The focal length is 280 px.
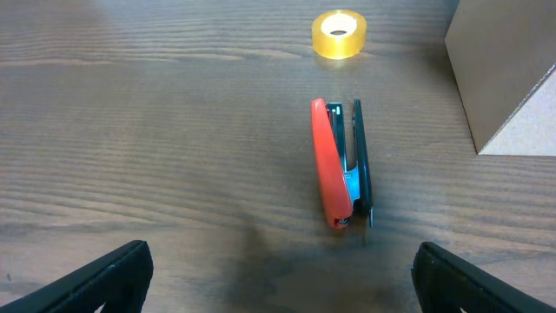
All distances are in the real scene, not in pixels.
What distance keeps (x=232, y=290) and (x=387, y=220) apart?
0.364 ft

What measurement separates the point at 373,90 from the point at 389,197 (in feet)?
0.34

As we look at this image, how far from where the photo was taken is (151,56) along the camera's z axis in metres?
0.32

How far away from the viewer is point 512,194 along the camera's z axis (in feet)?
0.61

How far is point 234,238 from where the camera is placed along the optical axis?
0.641 ft

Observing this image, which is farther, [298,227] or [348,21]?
[348,21]

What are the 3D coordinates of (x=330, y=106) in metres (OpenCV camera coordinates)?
(0.040, -0.041, 0.227)

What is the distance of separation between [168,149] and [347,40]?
7.49 inches

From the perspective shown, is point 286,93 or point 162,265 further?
point 286,93

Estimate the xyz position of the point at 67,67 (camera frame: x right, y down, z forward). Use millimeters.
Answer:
(-253, -106, 331)

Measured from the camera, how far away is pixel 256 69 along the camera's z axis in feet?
0.94

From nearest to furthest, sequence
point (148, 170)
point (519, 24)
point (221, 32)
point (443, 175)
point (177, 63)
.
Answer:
1. point (519, 24)
2. point (443, 175)
3. point (148, 170)
4. point (177, 63)
5. point (221, 32)

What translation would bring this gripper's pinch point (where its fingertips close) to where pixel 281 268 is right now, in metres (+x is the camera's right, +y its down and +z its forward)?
(0.001, 0.038, 0.086)

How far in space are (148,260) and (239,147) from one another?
5.70 inches

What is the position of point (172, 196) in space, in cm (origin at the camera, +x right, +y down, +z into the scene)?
(-8.4, 3.0, 22.0)

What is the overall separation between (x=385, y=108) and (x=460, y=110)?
0.06 m

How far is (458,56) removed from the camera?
23.8 cm

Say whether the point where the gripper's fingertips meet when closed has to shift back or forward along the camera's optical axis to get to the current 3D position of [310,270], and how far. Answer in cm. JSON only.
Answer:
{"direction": "forward", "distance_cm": 8.2}

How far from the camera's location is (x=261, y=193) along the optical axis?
8.32 inches

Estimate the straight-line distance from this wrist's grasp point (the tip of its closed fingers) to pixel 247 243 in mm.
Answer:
102

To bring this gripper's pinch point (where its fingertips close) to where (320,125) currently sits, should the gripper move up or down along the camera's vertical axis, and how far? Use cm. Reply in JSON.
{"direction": "up", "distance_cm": 5.7}

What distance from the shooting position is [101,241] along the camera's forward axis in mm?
206

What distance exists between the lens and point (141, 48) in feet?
1.09

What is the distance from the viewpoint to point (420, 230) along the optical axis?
0.598 feet

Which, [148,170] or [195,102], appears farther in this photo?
[195,102]

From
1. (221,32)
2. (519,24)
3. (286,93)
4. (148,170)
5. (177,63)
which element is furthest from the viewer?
(221,32)

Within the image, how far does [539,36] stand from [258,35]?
0.24m
